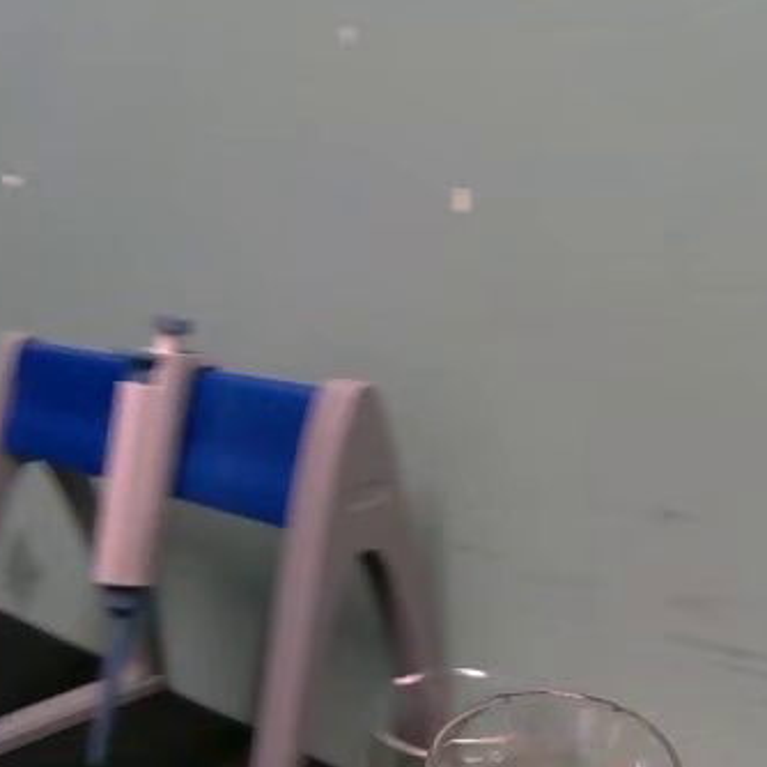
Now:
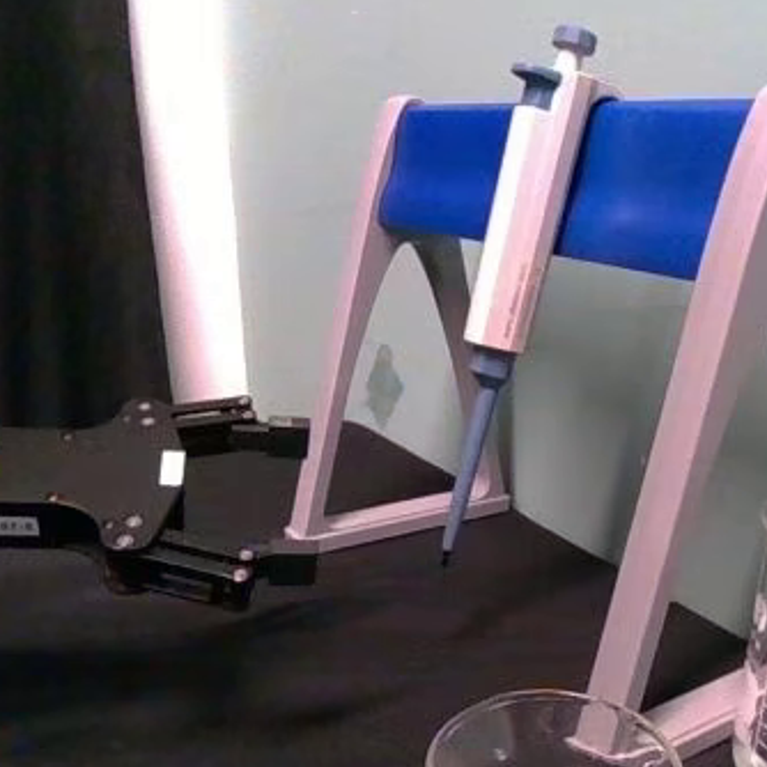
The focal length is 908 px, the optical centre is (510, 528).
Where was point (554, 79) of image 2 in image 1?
[156, 360]
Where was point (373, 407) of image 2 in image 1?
[12, 590]
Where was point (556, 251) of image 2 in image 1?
[175, 494]
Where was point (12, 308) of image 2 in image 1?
out of view
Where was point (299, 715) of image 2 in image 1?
out of view
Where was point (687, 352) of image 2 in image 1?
[289, 590]
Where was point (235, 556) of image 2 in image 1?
out of view
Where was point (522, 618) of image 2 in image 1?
out of view
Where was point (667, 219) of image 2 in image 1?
[264, 476]
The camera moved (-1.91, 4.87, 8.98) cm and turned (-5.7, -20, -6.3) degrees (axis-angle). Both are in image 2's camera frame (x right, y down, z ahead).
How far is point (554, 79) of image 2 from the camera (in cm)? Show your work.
Match in image 1: (156, 360)
Lens distortion: small
With the camera's turn undone = (156, 360) rotated by (5.7, 20, 6.3) degrees = (509, 259)
Disparity in y = 259 - 79 = 180 px
Pixels from centre = 259 - 528 = -269 px
Depth = (focal length * move down - pixels from centre * move ahead) / disparity = (908 * 4.87 - (-269) * 8.98) / 180 = (4421.96 - (-2415.62)) / 180 = 6837.58 / 180 = 38.0 cm
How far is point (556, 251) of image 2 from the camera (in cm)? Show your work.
Match in image 1: (175, 494)
Lens distortion: small
With the camera's turn undone = (175, 494) rotated by (5.7, 20, 6.3) degrees = (514, 389)
Disparity in y = 389 - 251 = 138 px
Pixels from centre = 389 - 528 = -139 px
Depth = (focal length * move down - pixels from centre * move ahead) / disparity = (908 * 4.87 - (-139) * 8.98) / 138 = (4421.96 - (-1248.22)) / 138 = 5670.18 / 138 = 41.1 cm
